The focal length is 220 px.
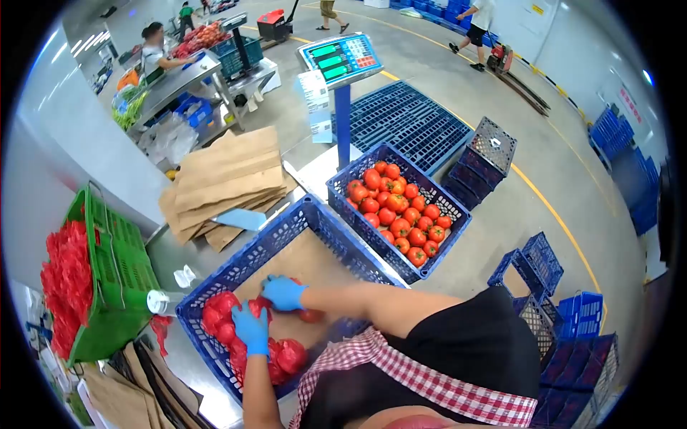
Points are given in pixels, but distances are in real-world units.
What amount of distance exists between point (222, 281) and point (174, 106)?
248.7 centimetres

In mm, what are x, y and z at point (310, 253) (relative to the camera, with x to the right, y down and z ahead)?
(-83, 121, 631)

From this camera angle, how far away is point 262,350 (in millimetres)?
409

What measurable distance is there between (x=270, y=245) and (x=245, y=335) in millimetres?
249

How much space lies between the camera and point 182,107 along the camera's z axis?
1734 mm

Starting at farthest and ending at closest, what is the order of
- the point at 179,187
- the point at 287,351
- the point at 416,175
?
the point at 416,175 > the point at 179,187 > the point at 287,351

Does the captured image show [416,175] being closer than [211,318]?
No

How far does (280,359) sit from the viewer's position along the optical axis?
45.5 centimetres

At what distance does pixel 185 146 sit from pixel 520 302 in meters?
2.881

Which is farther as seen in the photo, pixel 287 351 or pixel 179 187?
pixel 179 187

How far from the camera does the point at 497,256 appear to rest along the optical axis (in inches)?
56.71

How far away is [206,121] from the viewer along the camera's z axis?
5.738ft

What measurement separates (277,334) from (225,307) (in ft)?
0.554

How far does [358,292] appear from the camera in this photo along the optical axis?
1.195 feet

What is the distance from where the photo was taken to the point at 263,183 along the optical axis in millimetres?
656

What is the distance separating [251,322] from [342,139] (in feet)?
2.262

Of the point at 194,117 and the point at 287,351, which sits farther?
the point at 194,117

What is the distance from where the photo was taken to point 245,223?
2.219 ft

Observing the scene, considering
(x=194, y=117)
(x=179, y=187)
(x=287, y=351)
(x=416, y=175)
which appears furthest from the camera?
(x=194, y=117)

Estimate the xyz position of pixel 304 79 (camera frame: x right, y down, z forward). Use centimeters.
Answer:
(-8.6, -33.2, 47.2)

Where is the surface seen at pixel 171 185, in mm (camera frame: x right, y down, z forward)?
(-636, -102, 654)

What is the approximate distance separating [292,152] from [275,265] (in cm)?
147.1

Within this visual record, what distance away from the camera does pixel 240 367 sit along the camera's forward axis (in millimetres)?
445
